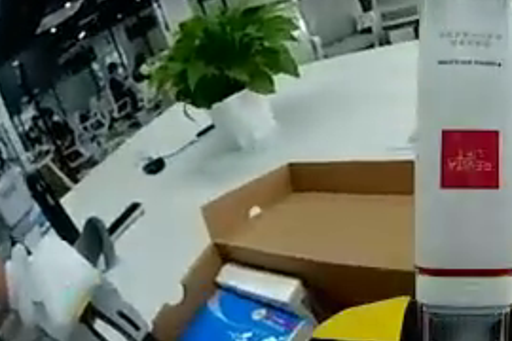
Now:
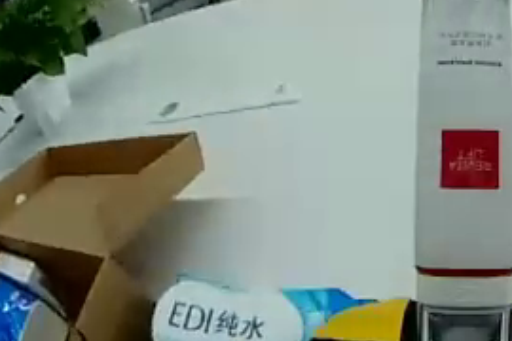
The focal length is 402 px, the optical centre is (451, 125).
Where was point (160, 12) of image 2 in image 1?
[332, 46]
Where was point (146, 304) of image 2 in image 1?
hidden
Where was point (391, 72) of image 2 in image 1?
out of view
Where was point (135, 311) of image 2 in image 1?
hidden
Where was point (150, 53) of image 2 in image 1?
[363, 83]
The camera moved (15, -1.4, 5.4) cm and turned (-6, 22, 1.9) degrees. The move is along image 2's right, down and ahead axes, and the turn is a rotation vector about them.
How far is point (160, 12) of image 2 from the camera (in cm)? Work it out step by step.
Same point in image 1: (332, 46)
Lens distortion: too large to triangulate
Depth ≈ 240.8 cm
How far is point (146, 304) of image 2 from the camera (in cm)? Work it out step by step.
Same point in image 1: hidden, so can't triangulate
Depth ≈ 21.0 cm
